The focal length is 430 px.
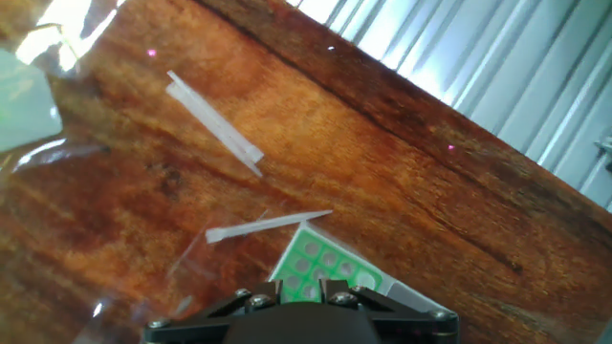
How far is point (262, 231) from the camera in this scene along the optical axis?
513mm

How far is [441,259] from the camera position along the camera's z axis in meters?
0.52

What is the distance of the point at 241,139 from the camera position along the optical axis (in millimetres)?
514

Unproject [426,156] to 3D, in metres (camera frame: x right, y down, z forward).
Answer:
(0.142, -0.014, 0.520)

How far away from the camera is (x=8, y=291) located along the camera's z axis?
506mm

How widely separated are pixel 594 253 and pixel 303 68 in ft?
1.36

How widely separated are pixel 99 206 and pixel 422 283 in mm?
391

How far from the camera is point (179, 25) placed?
52.0 cm

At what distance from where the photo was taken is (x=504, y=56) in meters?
0.53

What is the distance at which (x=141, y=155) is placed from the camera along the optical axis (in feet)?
1.69

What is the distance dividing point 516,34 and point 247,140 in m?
0.35

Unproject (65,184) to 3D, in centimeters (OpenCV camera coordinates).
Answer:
(-28.6, 2.0, 51.1)

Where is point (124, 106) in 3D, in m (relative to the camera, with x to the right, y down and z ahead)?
(-0.219, -0.073, 0.515)

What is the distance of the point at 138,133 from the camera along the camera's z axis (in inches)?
20.26

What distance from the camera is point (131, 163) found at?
0.51 m

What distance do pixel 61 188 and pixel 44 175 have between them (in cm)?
2.6

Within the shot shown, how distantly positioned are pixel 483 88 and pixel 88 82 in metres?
0.47

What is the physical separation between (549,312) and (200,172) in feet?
1.47
